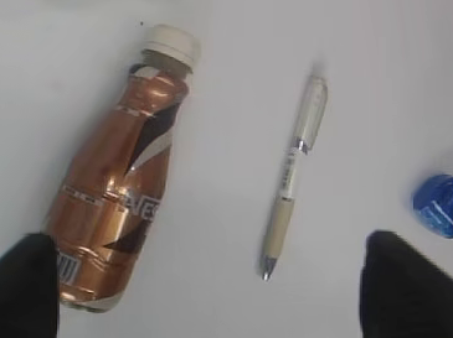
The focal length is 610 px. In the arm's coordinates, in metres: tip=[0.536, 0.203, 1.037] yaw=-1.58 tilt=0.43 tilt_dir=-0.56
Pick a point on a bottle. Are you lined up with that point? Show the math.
Bottle: pixel (106, 204)
Spot straight below the gripper: (111, 172)
Offset right in the image ≈ -0.003 m
Offset up in the image ≈ -0.017 m
Image right, in the arm's axes = (cos(yaw), sin(yaw)) = (cos(-1.58), sin(-1.58)) = (-0.009, -1.000)
Image up, in the arm's axes = (-sin(yaw), cos(yaw)) = (1.000, -0.009)
Move = offset right * image right + offset up * image up = -0.003 * (-0.009, -1.000) + (-0.017) * (1.000, -0.009) = (-0.017, 0.003) m
Target = tip + move = (0.536, 0.203) + (-0.017, 0.003) = (0.519, 0.206) m
Length of the move = sqrt((-0.017)^2 + 0.003^2) = 0.017 m
Lined up (within 0.02 m)? 0.017 < 0.02, so yes
